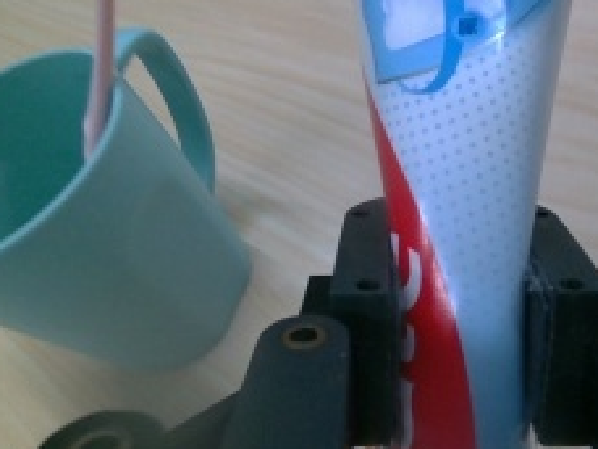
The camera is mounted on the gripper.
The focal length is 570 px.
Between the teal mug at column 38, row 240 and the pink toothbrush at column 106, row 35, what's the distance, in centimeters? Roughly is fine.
Roughly 6 cm.
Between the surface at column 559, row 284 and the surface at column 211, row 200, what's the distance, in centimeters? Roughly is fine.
Roughly 17 cm.
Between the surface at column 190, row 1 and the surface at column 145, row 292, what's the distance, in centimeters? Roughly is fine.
Roughly 27 cm.
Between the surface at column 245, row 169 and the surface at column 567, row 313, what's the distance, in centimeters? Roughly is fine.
Roughly 23 cm.
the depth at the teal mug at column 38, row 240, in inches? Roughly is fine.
Roughly 6 in.
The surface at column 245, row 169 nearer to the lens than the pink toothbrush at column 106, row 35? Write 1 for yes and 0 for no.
0
